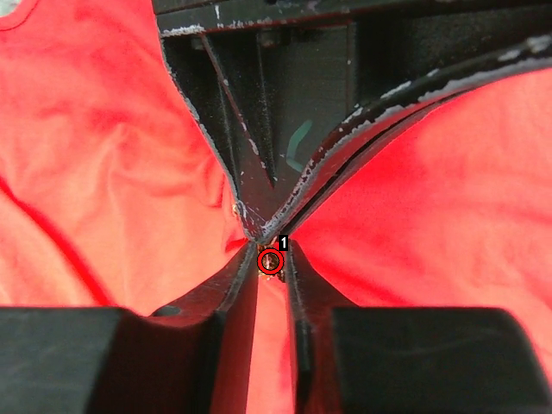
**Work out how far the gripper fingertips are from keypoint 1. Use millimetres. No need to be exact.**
8 mm

